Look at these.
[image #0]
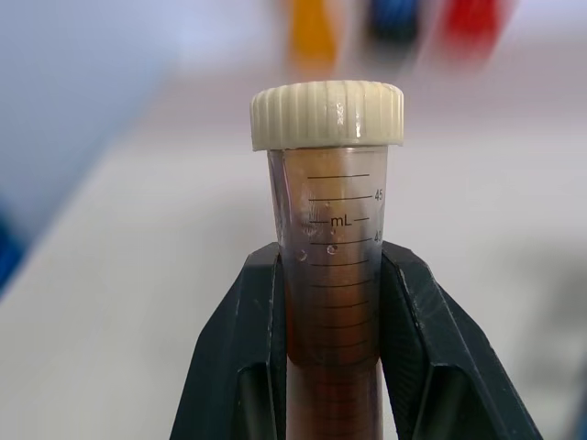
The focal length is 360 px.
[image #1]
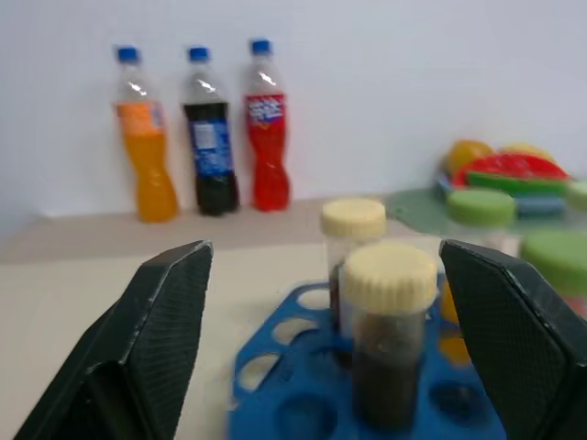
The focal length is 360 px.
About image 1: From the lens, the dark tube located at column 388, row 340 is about 0.136 m away.
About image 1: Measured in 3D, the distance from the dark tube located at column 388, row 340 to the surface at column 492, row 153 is 0.547 m.
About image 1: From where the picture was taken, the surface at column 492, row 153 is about 0.579 m away.
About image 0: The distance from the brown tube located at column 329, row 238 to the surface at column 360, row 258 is 0.008 m.
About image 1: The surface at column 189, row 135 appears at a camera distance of 0.534 m.
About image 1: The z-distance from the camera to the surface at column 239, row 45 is 0.527 m.
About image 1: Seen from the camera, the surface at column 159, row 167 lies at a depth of 0.540 m.
